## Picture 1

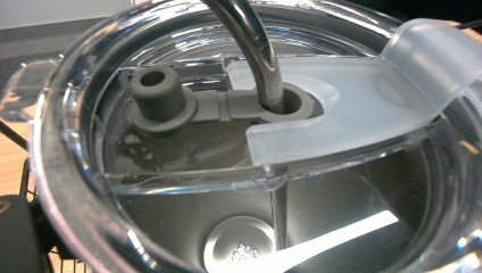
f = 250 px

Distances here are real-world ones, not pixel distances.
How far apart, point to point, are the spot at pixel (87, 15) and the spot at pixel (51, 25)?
around 0.19 m

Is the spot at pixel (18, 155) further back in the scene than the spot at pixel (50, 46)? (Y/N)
N

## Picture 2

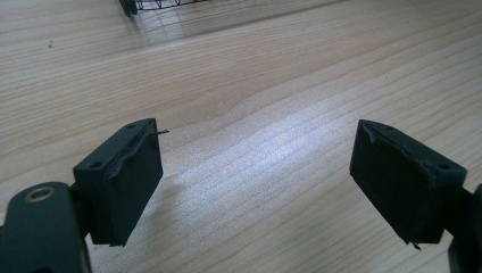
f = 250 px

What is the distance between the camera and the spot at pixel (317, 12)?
around 0.20 m

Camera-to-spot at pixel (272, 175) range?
around 0.13 m

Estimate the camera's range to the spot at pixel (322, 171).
around 0.14 m

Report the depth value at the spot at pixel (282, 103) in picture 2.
around 0.15 m

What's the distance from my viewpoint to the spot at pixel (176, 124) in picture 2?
around 0.14 m

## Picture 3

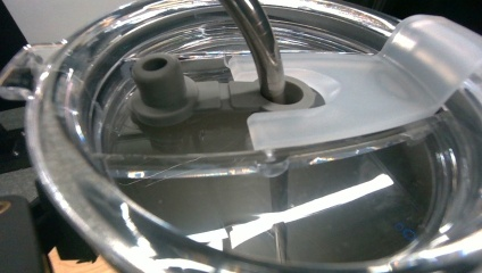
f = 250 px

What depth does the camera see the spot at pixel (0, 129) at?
around 1.11 m

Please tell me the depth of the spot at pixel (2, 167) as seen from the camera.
around 1.06 m

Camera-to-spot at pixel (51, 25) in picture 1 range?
around 1.34 m

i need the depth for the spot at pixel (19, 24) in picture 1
around 1.29 m

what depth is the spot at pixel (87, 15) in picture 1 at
around 1.36 m

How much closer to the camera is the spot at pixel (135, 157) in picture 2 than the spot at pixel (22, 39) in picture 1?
1.24 m

